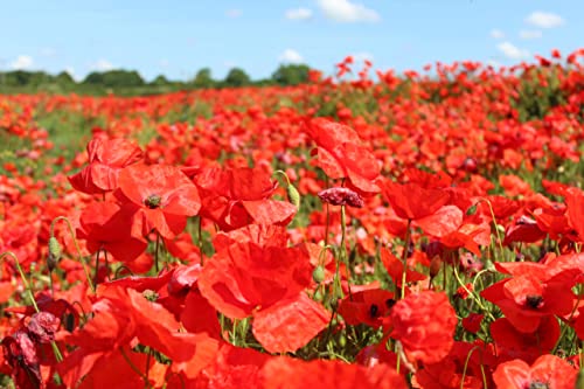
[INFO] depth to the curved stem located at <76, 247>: 0.649 metres
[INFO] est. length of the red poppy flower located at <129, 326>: 0.076 metres
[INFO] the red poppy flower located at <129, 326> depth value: 0.511 metres
